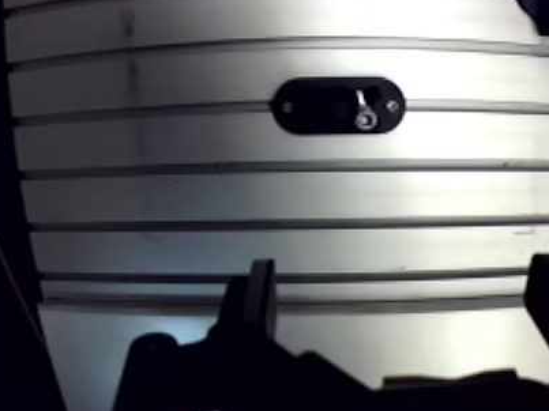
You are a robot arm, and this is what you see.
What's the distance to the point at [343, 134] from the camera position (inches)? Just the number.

16.0

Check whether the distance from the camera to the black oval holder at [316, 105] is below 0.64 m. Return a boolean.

True

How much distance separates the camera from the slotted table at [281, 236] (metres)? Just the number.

0.446

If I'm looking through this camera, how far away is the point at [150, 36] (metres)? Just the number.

0.404

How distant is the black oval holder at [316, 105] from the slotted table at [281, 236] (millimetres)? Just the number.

117

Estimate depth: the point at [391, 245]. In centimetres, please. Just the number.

44.2

